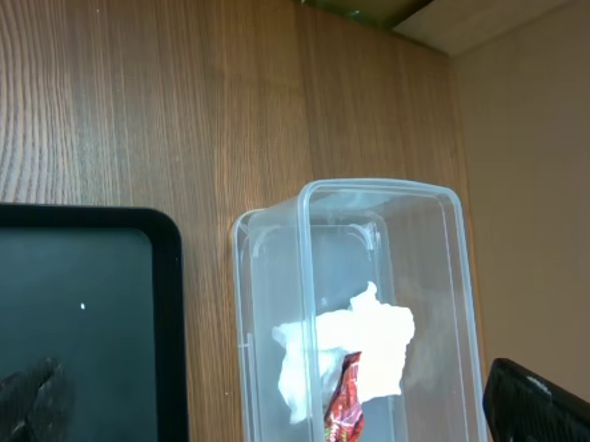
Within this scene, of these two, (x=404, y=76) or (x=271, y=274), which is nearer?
(x=271, y=274)

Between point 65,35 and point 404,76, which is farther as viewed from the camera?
point 404,76

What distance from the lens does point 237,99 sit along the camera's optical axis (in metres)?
0.410

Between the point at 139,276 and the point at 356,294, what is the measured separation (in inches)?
9.01

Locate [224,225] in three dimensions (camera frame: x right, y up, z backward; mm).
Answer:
(-63, -4, -382)

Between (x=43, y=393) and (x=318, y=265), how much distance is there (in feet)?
1.190

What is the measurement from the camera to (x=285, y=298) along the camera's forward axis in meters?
0.344

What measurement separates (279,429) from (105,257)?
20.2 cm

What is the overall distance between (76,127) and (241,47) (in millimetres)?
180

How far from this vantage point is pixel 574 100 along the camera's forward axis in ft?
1.637

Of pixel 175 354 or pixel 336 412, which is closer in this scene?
pixel 175 354

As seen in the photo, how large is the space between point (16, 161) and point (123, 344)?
0.151 meters

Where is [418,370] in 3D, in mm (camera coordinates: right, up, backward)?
(128, -156, -450)

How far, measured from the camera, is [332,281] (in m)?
0.444

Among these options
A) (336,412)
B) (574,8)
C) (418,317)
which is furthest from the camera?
(574,8)

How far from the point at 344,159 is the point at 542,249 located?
10.47 inches

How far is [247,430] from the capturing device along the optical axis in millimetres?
365

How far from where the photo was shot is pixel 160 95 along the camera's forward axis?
1.196ft

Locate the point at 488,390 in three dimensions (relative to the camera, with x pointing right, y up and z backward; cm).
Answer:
(4.3, -3.8, -9.6)

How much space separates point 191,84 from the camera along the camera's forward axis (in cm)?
38.3

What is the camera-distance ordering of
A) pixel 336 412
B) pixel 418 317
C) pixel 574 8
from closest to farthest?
pixel 336 412 → pixel 418 317 → pixel 574 8

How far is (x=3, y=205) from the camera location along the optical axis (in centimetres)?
26.9

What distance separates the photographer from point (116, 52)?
348 millimetres
